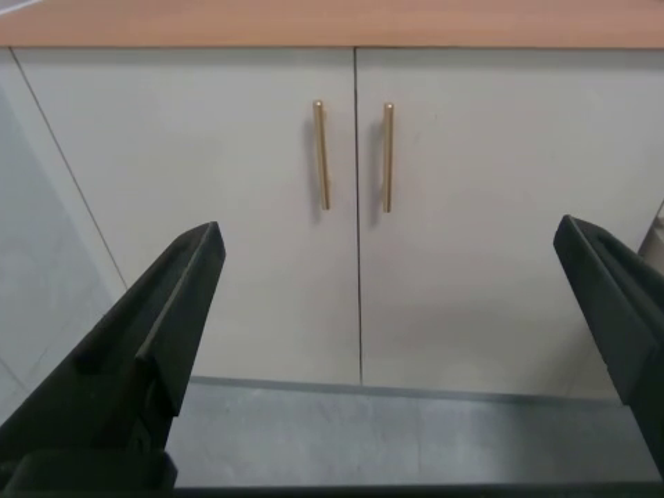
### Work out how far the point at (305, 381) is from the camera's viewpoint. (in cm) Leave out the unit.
89.4

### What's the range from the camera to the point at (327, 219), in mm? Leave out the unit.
630

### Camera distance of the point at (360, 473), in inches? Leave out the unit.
33.9

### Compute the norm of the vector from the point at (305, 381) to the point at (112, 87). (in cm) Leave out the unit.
60.7

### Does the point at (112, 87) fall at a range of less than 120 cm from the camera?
yep

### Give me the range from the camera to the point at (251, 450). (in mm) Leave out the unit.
908

